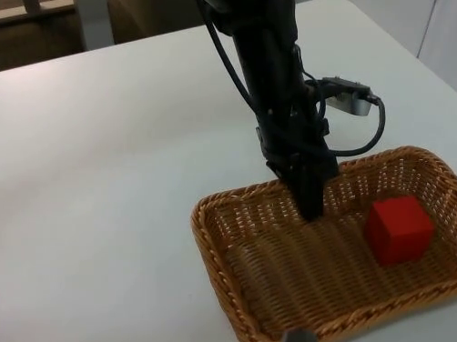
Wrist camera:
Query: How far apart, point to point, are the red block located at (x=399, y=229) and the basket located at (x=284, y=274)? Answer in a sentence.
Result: They're about 5.0 in apart.
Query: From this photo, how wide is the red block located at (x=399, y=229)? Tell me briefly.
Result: 3.0 in, roughly.
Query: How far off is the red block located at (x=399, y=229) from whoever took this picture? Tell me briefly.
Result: Maybe 22.2 in.
